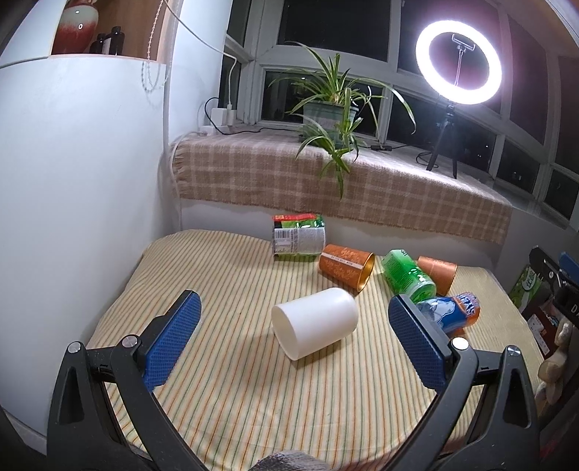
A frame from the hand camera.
Depth estimate for the spot at pixel (421,170), please. Measure in centimeters. Tell me briefly.
Answer: Roughly 47.7 cm.
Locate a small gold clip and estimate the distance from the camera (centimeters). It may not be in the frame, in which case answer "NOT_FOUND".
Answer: NOT_FOUND
Locate a striped tablecloth with one point. It may not be in the frame, in which case answer "NOT_FOUND".
Answer: (225,395)
Tell me how far into the scene the potted plant at (331,114) sits, measured from the camera. Measure in centimeters. Tell me briefly. It may not be in the frame, in which case answer "NOT_FOUND".
Answer: Around 48.8 cm.
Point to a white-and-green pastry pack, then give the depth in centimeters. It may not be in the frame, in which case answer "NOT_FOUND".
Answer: NOT_FOUND
What's the straight distance from the spot at pixel (382,284) over to the spot at pixel (297,290), in centimeters? Tell me briefly.
Answer: 16.8 cm or so.
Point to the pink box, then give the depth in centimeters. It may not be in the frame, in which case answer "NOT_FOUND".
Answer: NOT_FOUND
Find the plaid-covered sill and give the pixel. It may not be in the frame, in which case answer "NOT_FOUND".
Answer: (329,188)
